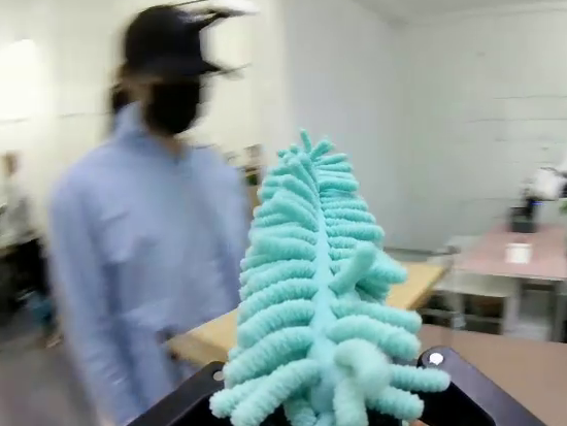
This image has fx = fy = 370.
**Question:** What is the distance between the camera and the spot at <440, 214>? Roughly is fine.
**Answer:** 338 cm.

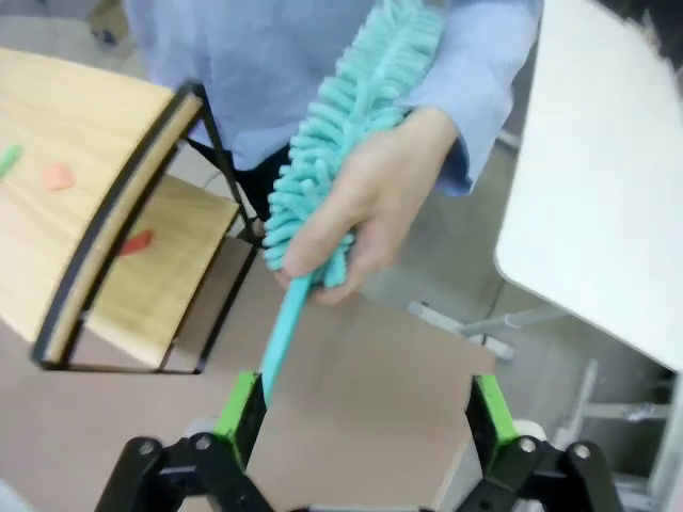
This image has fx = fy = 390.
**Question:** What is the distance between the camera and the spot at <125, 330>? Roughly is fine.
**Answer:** 36 cm.

